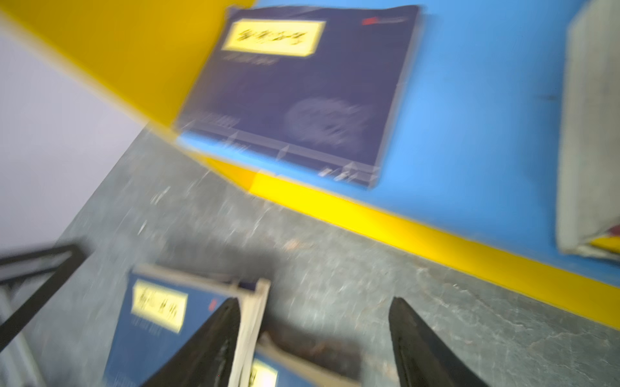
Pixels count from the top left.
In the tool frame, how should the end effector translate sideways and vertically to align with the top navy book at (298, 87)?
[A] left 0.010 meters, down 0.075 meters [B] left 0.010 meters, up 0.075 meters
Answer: [B] left 0.010 meters, up 0.075 meters
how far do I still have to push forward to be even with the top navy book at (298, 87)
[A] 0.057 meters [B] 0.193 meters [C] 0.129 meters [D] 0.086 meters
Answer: [C] 0.129 meters
